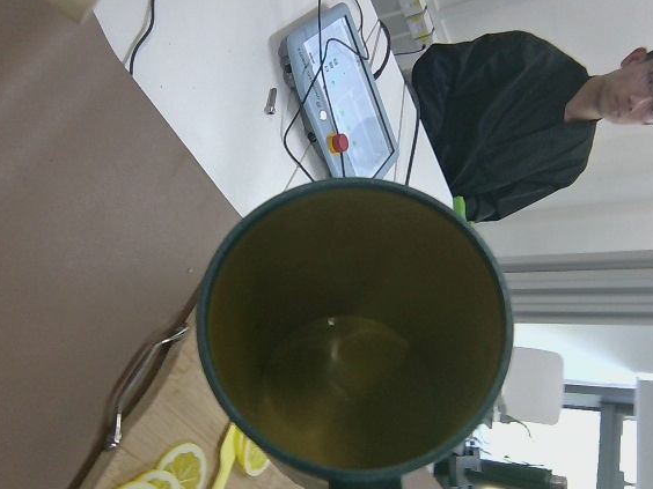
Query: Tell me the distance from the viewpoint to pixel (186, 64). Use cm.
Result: Estimated at 64.8 cm.
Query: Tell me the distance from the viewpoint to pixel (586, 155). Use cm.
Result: The camera is 157.5 cm from pixel (586, 155).
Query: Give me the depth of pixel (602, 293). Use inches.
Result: Maybe 16.7 in.
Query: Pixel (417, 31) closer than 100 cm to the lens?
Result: no
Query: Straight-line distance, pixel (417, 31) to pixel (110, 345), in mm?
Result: It's about 2239 mm.
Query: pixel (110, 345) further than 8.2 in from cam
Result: yes
